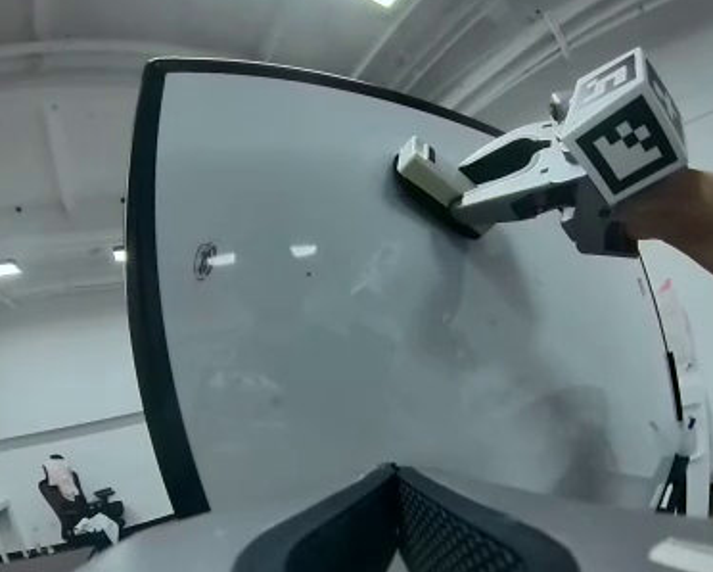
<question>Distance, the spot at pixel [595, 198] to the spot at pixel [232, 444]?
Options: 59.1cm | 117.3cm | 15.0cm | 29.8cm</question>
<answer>29.8cm</answer>
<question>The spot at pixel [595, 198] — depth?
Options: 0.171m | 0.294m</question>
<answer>0.171m</answer>
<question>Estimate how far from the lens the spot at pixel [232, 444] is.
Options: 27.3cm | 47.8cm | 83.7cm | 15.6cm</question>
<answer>15.6cm</answer>
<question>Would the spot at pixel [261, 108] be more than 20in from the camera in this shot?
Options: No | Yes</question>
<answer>No</answer>
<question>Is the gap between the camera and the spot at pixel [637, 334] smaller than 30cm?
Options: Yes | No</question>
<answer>No</answer>
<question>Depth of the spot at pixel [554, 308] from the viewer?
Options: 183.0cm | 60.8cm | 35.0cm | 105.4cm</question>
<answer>35.0cm</answer>
